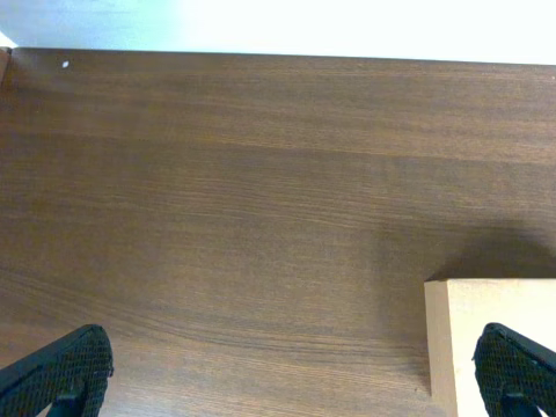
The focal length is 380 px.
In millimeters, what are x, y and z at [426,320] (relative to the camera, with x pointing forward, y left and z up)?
(446, -181, -136)

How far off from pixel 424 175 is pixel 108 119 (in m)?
0.471

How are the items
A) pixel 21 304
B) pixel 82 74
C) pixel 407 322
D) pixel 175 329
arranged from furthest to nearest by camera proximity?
pixel 82 74 > pixel 21 304 > pixel 175 329 > pixel 407 322

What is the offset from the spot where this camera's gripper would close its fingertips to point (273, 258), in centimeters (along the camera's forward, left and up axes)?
(40.1, 0.9, -3.2)

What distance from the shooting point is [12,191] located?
1.899 feet

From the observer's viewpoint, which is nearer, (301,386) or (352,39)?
(301,386)

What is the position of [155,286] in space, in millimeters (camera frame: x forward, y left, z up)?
(511, 163, -105)

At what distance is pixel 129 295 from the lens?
20.23 inches

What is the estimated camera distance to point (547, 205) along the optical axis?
459 millimetres

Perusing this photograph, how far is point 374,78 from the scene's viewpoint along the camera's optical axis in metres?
0.536

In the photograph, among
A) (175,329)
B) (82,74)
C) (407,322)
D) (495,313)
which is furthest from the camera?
(82,74)

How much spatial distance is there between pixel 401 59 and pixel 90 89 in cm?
47.7

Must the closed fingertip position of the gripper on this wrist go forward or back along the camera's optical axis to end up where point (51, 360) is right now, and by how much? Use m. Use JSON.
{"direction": "back", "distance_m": 0.019}

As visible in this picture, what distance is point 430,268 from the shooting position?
1.520ft

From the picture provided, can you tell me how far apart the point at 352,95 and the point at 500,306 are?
33.4 centimetres

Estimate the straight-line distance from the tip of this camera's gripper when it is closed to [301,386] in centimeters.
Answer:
40.3

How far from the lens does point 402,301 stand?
18.07 inches

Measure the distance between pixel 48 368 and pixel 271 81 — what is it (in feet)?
1.747

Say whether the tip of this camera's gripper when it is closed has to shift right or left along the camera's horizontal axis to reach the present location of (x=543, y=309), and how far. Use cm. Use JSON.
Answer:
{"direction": "right", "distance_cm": 24.7}

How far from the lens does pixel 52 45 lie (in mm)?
628

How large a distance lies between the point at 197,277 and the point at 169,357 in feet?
0.346

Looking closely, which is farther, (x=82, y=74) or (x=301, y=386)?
(x=82, y=74)

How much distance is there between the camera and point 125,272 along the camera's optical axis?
1.713ft

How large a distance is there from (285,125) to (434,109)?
210 millimetres

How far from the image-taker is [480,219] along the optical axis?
468 mm

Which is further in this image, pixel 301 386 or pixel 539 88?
pixel 539 88

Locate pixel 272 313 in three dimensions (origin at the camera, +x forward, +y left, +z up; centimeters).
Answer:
(47.9, 0.6, -13.3)
